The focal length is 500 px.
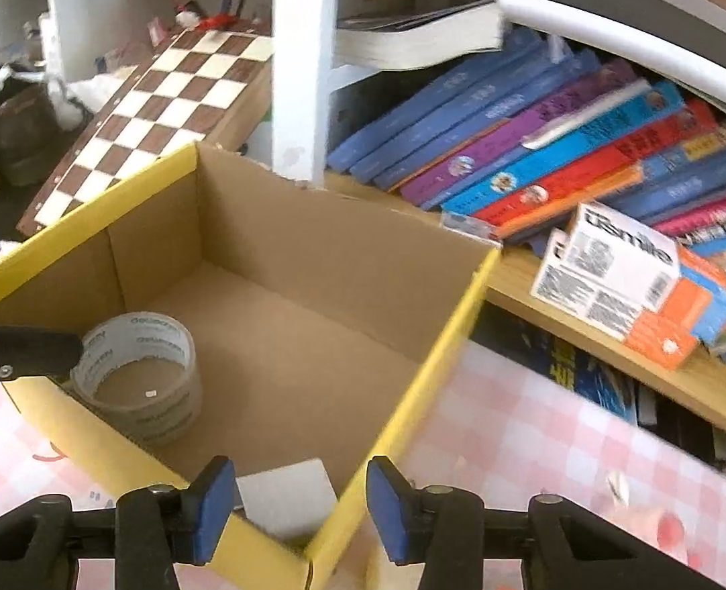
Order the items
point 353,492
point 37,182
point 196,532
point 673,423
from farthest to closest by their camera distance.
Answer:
point 673,423
point 37,182
point 353,492
point 196,532

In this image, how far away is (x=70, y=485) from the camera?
0.26 m

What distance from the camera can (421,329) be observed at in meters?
0.35

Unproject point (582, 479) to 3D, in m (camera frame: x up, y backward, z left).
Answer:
(-0.126, -0.318, -0.161)

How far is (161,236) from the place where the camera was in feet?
1.19

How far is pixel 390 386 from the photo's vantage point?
0.36 metres

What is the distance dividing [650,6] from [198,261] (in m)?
0.52

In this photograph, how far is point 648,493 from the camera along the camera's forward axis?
0.31 meters

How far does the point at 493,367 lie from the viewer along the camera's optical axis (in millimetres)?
385

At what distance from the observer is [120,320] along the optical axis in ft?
1.01

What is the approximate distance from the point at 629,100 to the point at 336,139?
275 millimetres

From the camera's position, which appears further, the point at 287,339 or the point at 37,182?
the point at 37,182

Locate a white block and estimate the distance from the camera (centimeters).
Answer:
[288, 499], 25.4 centimeters

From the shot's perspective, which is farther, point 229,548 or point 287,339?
point 287,339

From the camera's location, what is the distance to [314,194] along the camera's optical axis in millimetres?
334

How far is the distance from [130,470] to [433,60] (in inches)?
12.83

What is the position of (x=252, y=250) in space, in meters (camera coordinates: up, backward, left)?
(0.037, -0.392, 0.087)

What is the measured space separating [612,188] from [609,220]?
24 mm
